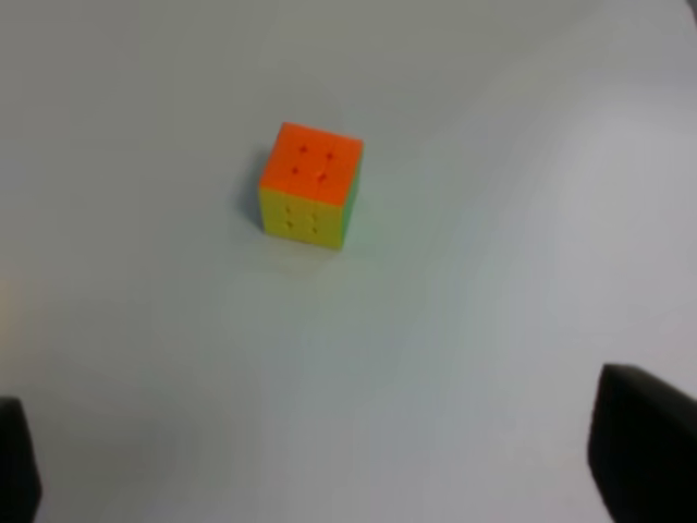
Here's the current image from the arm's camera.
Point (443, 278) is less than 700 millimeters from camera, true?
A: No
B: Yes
B

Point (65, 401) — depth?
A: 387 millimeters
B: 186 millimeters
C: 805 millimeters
A

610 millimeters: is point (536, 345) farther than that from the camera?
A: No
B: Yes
A

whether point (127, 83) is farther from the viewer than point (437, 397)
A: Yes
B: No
A

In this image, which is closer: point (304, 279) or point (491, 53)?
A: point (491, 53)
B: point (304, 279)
B

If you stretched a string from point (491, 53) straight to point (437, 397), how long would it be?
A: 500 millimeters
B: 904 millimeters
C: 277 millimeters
C

